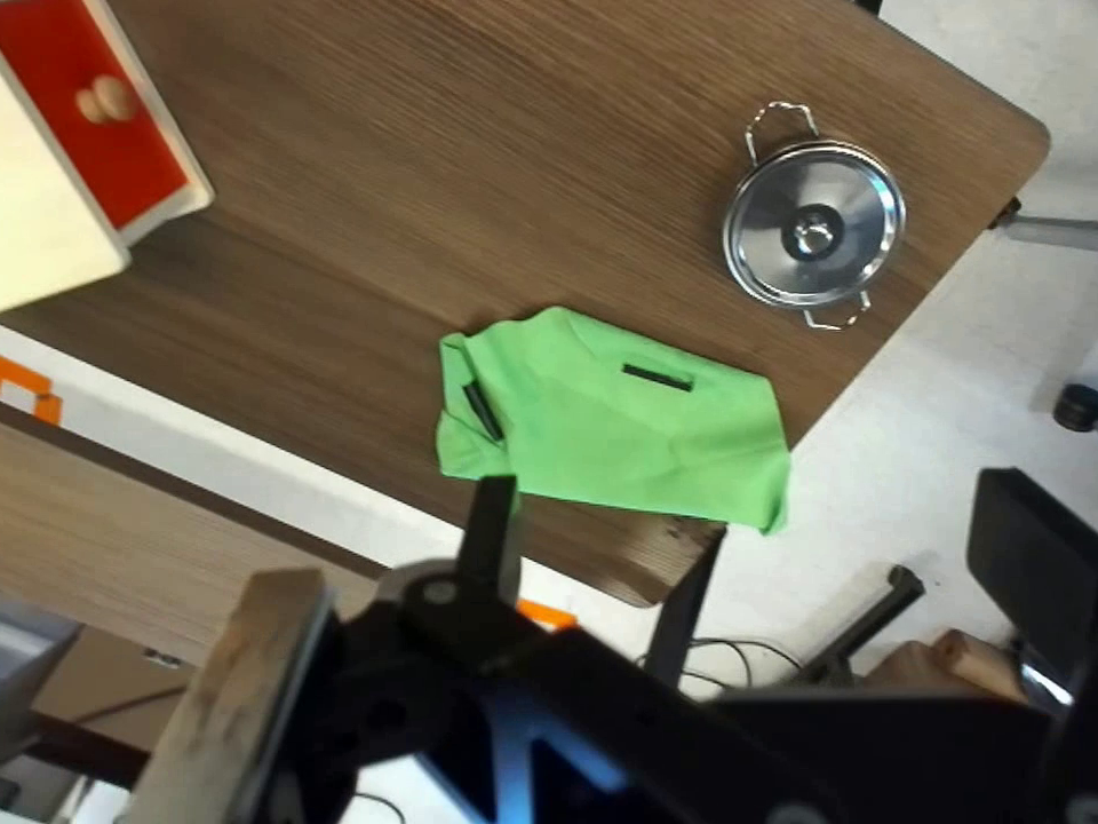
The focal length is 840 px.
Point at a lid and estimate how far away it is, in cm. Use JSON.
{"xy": [818, 213], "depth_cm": 47.0}
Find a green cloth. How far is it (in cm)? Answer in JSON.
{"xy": [625, 442], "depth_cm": 59.4}
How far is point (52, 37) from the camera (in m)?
0.417
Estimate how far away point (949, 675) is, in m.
1.550
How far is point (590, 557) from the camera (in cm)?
66.7
